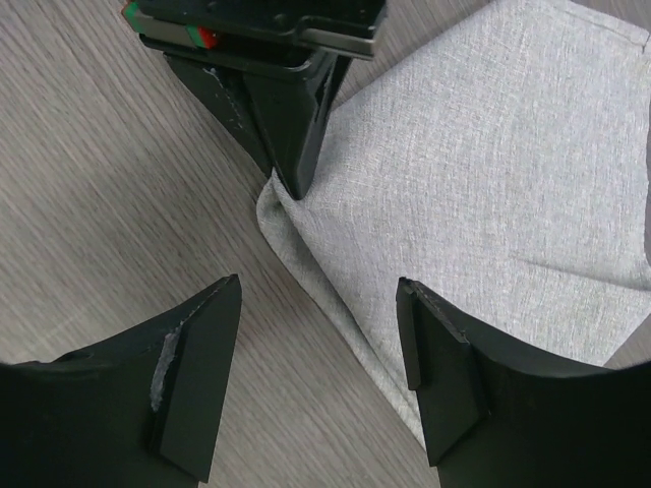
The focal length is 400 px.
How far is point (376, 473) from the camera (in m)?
0.22
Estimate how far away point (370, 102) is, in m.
0.22
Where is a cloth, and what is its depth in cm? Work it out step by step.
Location: (482, 173)
Opposite edges: (403, 61), (612, 352)
Size in the image = √((612 − 403)² + (352 − 61)²) = 358 px
True size ≈ 23.3 cm
Distance from the camera = focal length × true size / size in the image = 400 × 23.3 / 358 = 26.0 cm
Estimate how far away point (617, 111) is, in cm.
29.9
